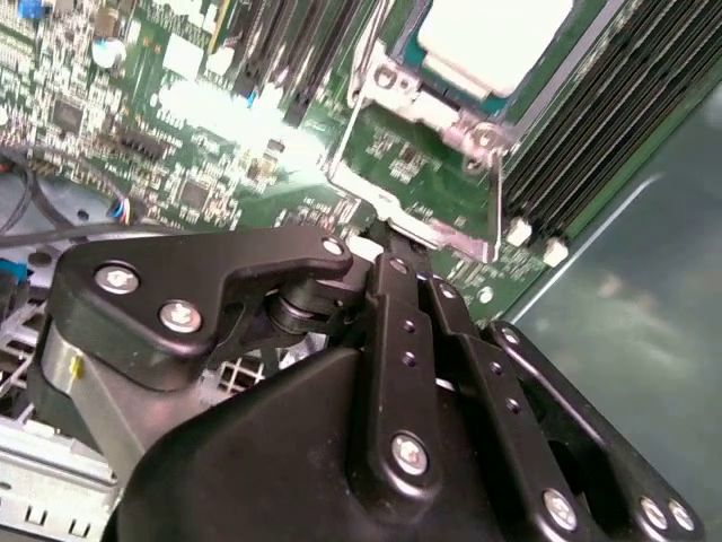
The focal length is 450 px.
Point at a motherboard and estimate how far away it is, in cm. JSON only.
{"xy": [469, 117], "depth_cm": 17.8}
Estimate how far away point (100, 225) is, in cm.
19.8
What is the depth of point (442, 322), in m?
0.12
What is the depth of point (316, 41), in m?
0.17
